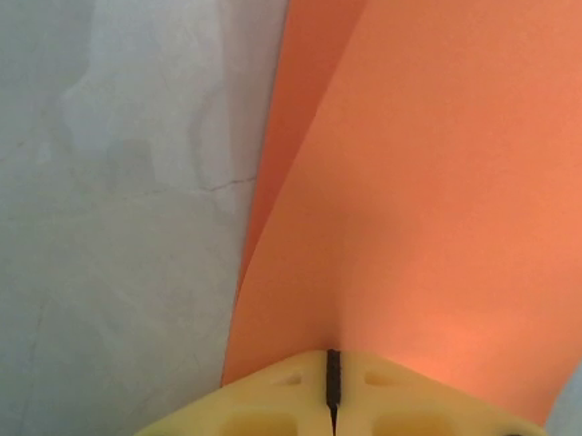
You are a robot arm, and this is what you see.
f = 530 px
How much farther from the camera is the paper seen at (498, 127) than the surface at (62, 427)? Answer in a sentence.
The front-to-back separation from the surface at (62, 427) back to the paper seen at (498, 127) is 2 cm.
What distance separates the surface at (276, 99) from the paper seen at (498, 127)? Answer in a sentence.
A string stretched from the surface at (276, 99) to the paper seen at (498, 127) would measure 5 cm.
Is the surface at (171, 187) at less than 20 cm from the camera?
yes
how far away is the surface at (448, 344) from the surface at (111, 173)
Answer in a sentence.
A string stretched from the surface at (111, 173) to the surface at (448, 344) would measure 8 cm.
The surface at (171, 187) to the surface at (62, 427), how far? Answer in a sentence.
The 3D distance between the surface at (171, 187) and the surface at (62, 427) comes to 4 cm.
